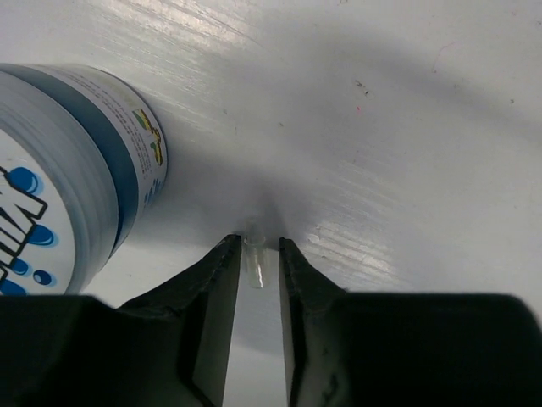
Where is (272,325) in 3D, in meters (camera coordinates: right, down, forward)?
(0.001, 0.061, 0.170)

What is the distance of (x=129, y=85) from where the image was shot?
0.123 meters

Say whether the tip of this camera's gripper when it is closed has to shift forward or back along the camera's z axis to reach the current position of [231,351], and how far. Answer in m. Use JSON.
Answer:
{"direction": "forward", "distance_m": 0.026}

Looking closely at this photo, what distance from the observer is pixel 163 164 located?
12.7cm

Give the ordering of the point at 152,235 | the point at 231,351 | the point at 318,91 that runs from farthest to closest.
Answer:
the point at 231,351, the point at 152,235, the point at 318,91

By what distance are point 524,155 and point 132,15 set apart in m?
0.165

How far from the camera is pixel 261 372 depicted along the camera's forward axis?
0.599 ft

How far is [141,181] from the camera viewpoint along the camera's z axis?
102mm

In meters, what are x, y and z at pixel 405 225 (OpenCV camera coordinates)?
(0.061, 0.009, 0.151)

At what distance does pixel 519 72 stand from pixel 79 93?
6.06 inches

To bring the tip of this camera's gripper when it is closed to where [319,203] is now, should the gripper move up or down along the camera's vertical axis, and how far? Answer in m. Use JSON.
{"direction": "up", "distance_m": 0.018}

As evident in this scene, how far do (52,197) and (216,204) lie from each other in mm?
79

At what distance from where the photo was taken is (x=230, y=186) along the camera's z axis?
0.459ft

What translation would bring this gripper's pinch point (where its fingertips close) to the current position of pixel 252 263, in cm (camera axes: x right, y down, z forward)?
(-0.2, 1.0, 0.5)

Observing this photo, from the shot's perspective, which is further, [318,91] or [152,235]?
[152,235]

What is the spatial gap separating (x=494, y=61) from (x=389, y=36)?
0.141ft

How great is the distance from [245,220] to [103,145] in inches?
2.89

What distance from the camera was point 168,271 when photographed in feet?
0.508

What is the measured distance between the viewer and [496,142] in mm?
138

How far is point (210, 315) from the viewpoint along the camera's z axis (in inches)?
3.30

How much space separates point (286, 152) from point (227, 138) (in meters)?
0.024

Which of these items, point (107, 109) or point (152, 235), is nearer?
point (107, 109)

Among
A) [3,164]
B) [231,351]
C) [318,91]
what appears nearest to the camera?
[3,164]

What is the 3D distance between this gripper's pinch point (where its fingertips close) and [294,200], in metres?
0.026

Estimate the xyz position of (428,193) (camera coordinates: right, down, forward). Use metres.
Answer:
(0.069, -0.006, 0.145)

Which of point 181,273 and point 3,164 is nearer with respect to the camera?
point 3,164

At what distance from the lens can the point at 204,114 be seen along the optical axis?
0.421ft
